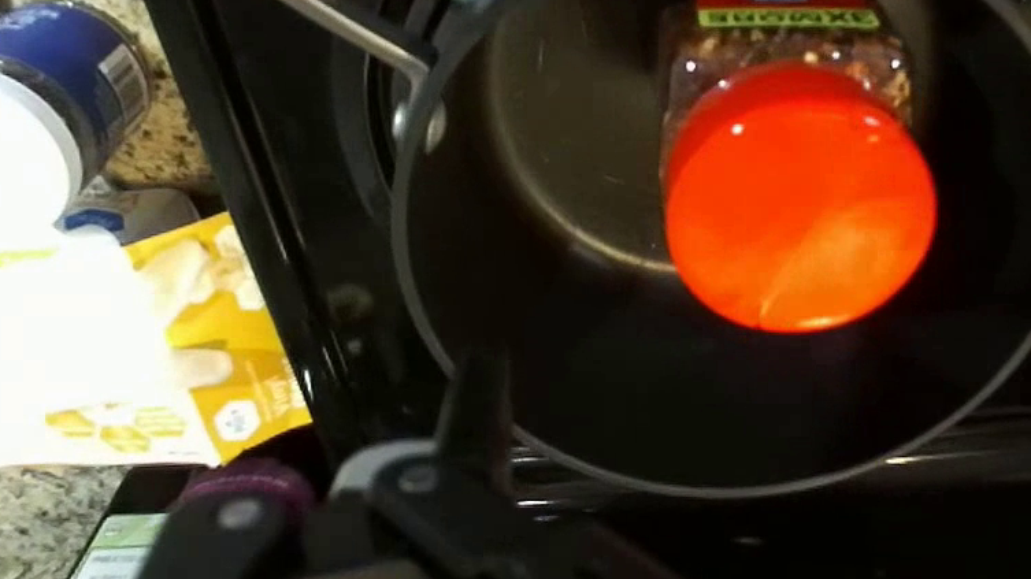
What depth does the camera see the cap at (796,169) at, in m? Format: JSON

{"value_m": 0.198}

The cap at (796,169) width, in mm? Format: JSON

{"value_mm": 53}

